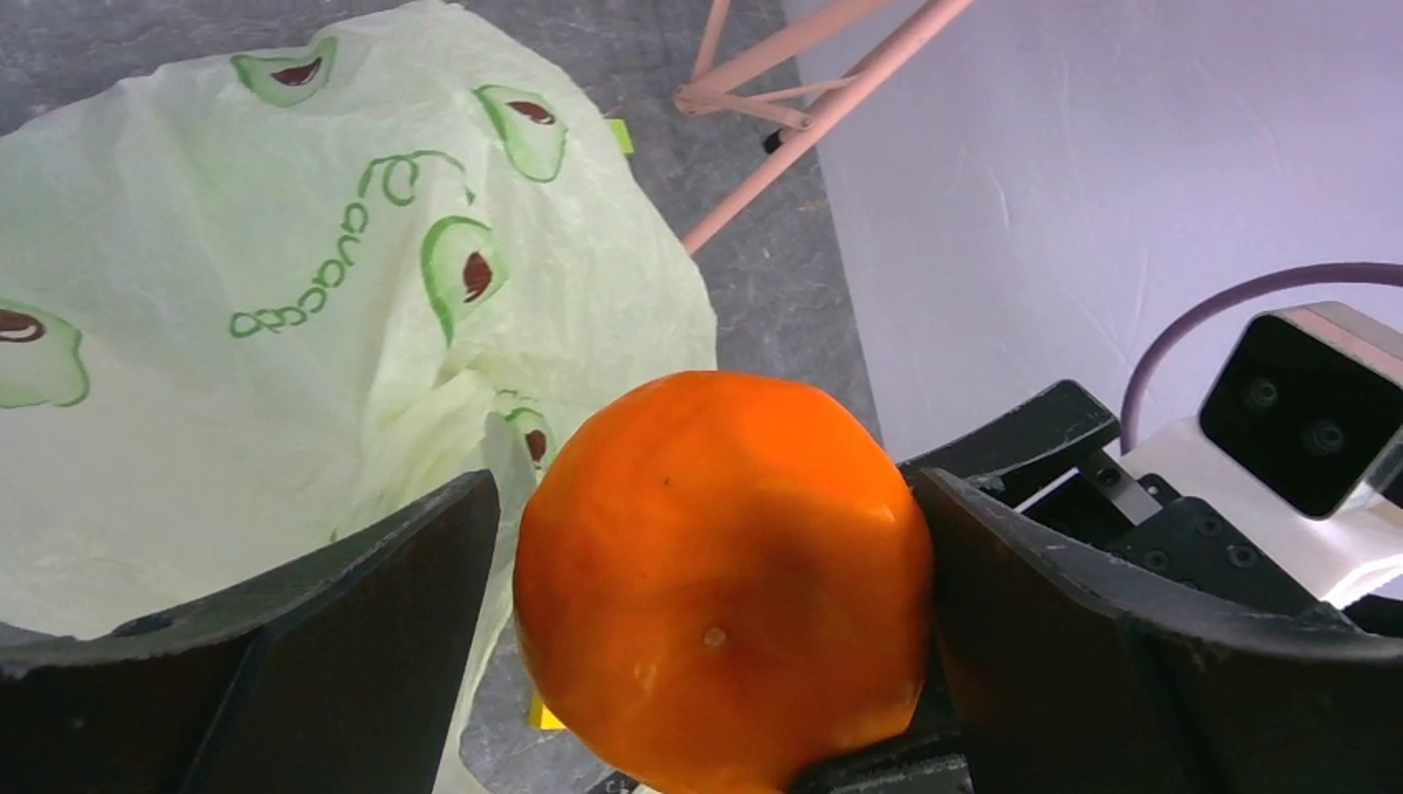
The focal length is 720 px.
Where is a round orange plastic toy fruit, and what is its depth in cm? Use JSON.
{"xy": [723, 583], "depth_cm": 11.3}
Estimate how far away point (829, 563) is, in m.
0.112
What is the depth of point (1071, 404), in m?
0.200
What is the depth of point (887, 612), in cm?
11.3
